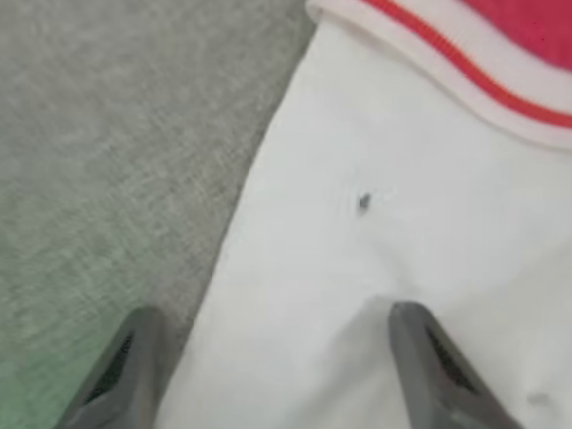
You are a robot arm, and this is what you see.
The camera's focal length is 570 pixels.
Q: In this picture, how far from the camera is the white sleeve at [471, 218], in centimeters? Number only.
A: 11.7
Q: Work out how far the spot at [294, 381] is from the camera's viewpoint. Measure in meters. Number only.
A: 0.105
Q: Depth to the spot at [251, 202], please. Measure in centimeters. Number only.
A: 11.7
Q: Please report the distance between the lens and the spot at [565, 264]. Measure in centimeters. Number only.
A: 11.3
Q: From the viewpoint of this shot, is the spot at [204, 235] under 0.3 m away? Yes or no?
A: yes
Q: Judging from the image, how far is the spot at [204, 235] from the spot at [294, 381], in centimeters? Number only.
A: 3.6
